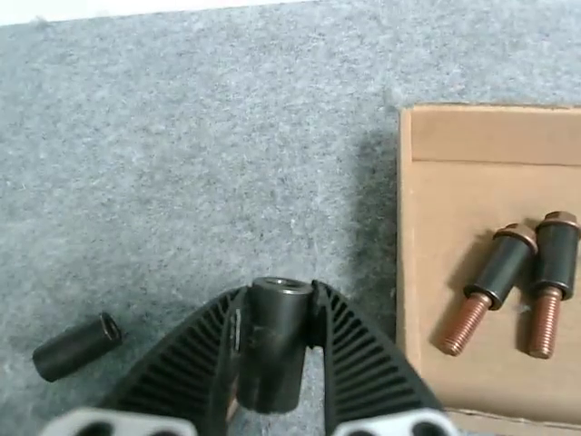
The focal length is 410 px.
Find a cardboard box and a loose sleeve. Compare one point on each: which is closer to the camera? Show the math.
Cardboard box: pixel (471, 136), depth ≈ 23.2 cm
Loose sleeve: pixel (77, 347), depth ≈ 18.6 cm
Depths: 18.6 < 23.2
Closer: loose sleeve
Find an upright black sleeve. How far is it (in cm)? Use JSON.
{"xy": [271, 354], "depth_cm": 11.7}
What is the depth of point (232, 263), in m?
0.22
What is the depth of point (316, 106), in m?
0.29
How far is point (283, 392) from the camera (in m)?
0.12
